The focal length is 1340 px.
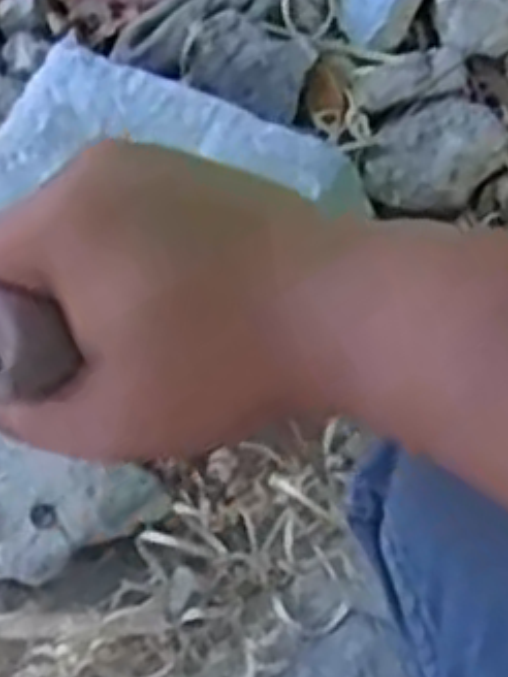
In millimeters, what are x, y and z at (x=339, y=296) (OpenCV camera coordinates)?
(22, -11, 343)

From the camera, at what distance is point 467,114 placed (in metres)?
0.85

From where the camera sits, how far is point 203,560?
0.80m

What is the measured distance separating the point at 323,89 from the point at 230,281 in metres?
0.56

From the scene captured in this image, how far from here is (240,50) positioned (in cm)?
87.5

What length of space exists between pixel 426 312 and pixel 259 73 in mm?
568

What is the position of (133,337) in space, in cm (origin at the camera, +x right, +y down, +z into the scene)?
(-3.1, 0.0, 35.6)

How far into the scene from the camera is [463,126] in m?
0.84

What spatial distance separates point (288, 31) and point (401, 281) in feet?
1.84

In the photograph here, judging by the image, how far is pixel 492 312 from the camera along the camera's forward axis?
32.9cm

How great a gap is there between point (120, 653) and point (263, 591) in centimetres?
8.8

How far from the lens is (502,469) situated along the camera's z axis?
0.34 m

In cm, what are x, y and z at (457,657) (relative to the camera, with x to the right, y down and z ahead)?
(6.4, 9.9, 41.8)

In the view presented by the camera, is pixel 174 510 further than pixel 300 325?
Yes

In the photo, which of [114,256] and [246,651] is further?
[246,651]

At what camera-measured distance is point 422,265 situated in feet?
1.10

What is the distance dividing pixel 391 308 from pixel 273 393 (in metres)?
0.04

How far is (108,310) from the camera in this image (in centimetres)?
35.4

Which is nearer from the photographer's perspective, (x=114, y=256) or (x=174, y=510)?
(x=114, y=256)

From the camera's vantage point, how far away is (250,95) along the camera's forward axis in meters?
0.88
